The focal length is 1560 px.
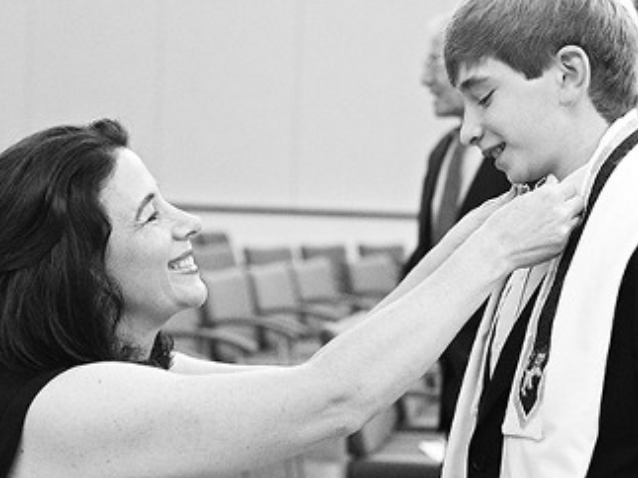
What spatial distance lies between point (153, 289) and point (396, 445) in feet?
9.31

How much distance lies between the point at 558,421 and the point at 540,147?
0.92 feet

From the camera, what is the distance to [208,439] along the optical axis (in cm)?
155

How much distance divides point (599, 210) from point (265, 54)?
399 inches

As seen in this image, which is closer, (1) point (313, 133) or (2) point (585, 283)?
(2) point (585, 283)

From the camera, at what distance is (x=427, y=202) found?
11.8 feet

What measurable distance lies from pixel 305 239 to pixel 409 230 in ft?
2.58

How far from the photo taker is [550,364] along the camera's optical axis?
1.48m

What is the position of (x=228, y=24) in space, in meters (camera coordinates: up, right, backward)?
(1.58, -0.68, -11.63)

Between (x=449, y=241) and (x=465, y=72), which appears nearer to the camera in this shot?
(x=465, y=72)

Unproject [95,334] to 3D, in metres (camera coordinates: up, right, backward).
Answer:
(-0.10, -0.24, -1.68)

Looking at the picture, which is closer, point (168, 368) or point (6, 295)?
point (6, 295)

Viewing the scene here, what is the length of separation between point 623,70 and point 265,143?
10.0 m

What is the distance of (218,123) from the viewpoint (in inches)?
460

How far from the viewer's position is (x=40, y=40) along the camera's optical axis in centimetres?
1227

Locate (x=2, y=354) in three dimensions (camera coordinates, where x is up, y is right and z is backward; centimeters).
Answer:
(-12, -34, -165)

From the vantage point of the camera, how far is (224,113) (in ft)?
38.3

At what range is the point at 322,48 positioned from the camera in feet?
37.3

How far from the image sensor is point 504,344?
5.29 ft

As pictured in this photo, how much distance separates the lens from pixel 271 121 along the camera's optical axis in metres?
11.5

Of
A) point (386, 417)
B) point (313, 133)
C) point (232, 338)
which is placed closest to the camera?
point (386, 417)

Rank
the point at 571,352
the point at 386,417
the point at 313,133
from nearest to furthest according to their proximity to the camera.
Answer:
the point at 571,352 < the point at 386,417 < the point at 313,133

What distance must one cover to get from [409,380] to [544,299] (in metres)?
0.16
